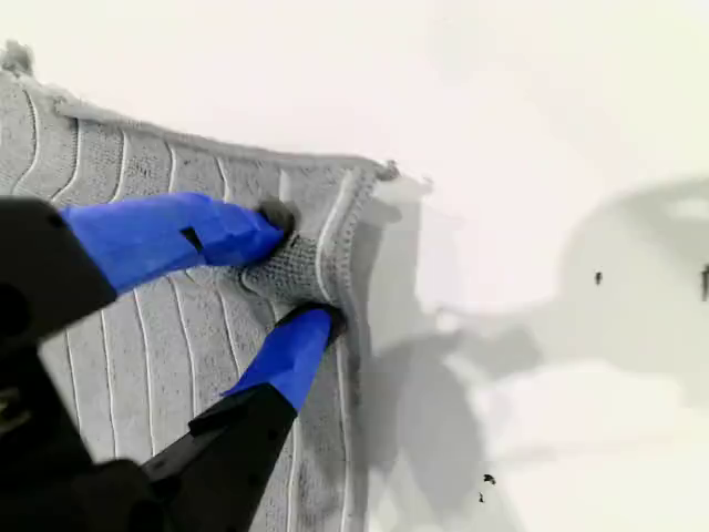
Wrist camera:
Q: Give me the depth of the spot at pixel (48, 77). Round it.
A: About 7 inches
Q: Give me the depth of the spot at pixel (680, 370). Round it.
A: About 5 inches
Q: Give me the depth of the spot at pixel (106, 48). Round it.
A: About 7 inches
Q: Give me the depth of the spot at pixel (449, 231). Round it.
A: About 6 inches
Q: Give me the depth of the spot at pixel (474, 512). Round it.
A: About 7 inches
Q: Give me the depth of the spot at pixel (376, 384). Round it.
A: About 7 inches
